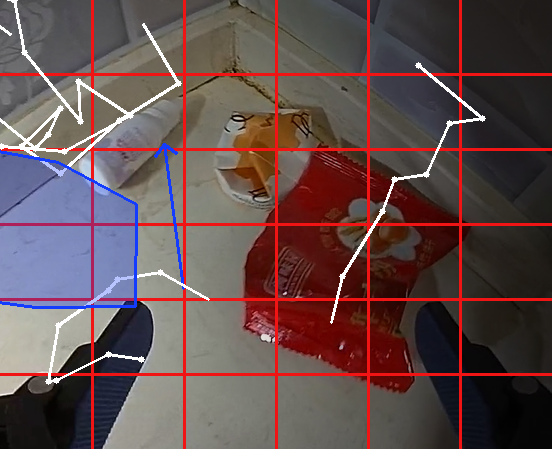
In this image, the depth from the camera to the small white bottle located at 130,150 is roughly 0.173 metres.
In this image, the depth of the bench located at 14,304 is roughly 0.156 metres.
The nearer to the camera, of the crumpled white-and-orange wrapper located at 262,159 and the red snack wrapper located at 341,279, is the red snack wrapper.
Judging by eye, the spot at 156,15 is 0.172 metres from the camera.
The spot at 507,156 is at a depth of 0.147 metres.
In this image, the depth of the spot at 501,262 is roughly 0.167 metres.
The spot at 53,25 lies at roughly 0.135 metres from the camera.
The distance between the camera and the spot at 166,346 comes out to 0.160 metres.
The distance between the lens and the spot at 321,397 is 0.158 metres.
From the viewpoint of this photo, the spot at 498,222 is 0.159 metres away.
